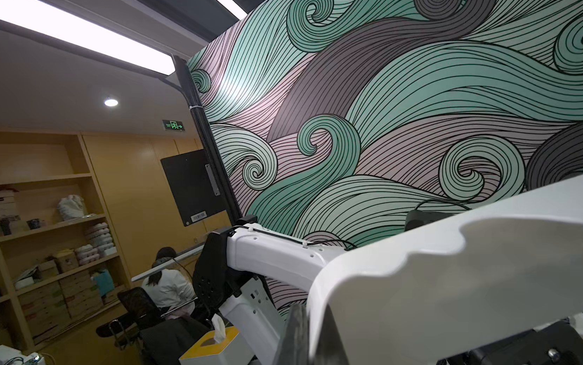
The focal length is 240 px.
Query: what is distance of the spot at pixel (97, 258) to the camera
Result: 251.6 cm
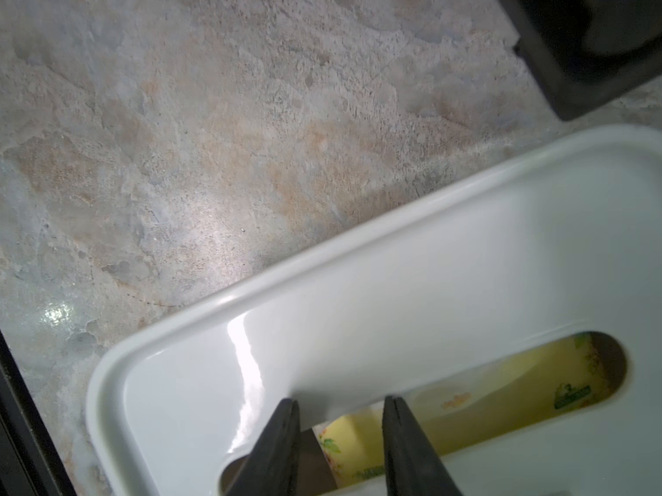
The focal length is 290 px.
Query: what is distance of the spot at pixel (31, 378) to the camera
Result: 20.3 cm
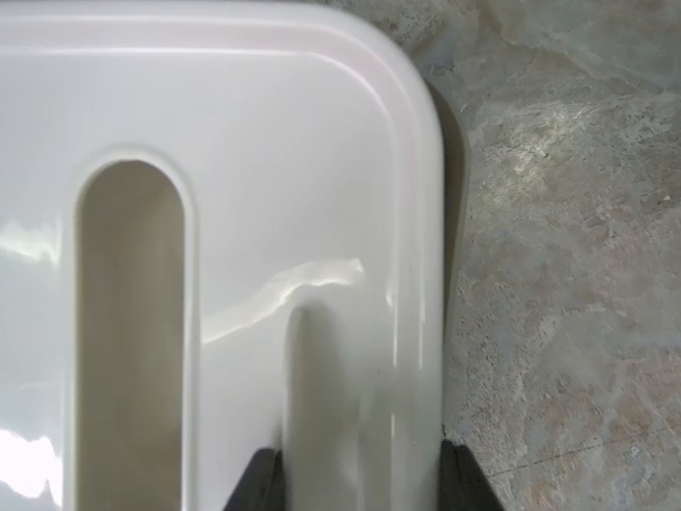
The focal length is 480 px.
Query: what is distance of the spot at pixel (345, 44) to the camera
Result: 8.5 cm
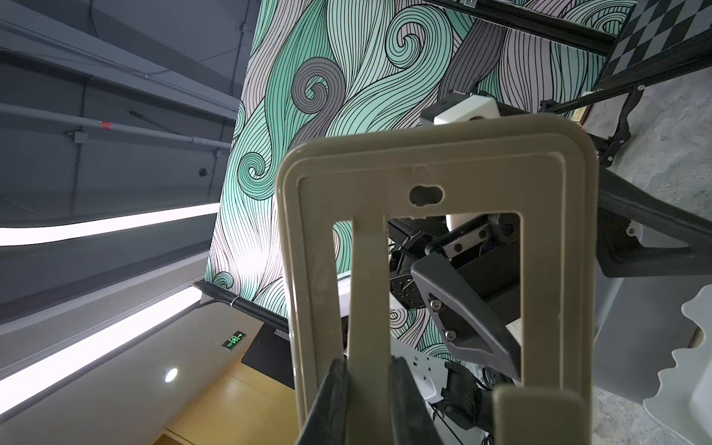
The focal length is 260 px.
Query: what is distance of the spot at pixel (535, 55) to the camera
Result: 64.5 cm
